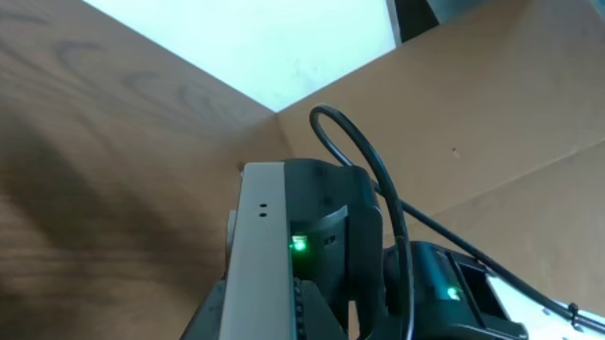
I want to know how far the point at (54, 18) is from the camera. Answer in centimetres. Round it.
Depth: 45 cm.
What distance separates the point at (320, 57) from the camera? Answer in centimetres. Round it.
The point at (320, 57) sits about 101 cm away.
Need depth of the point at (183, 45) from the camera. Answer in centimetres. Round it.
About 72 cm from the camera.
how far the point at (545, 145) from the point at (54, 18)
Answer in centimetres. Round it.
Approximately 97 cm.
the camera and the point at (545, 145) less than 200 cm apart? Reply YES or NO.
YES.
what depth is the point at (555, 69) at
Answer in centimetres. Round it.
The point at (555, 69) sits about 99 cm away.
